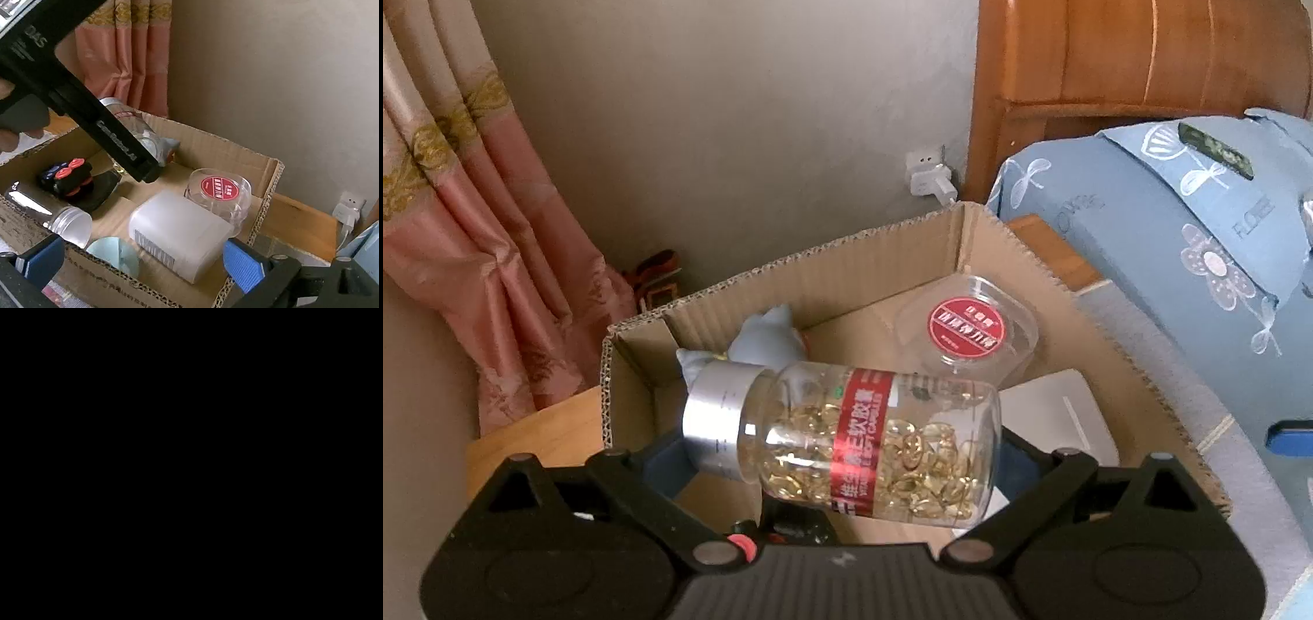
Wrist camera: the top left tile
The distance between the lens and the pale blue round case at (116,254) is 23.7 cm.
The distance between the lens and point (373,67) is 65.3 cm.
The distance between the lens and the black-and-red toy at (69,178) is 29.5 cm.
